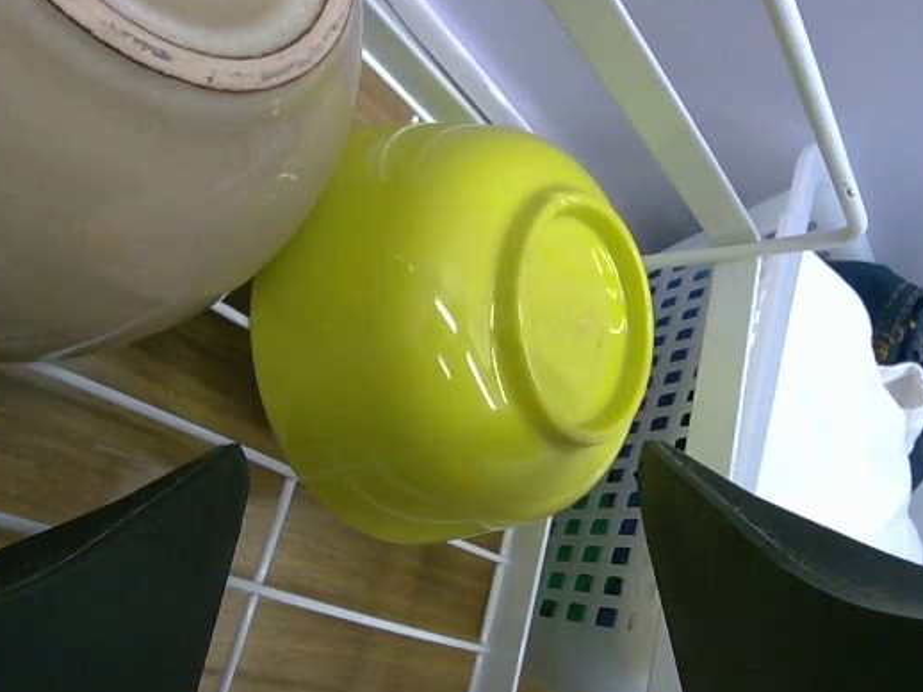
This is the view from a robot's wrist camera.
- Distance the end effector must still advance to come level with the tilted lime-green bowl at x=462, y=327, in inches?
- 0.6 in
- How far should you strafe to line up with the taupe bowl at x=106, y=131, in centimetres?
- Left by 3.9 cm
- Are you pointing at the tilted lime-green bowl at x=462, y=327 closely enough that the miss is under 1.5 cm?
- No
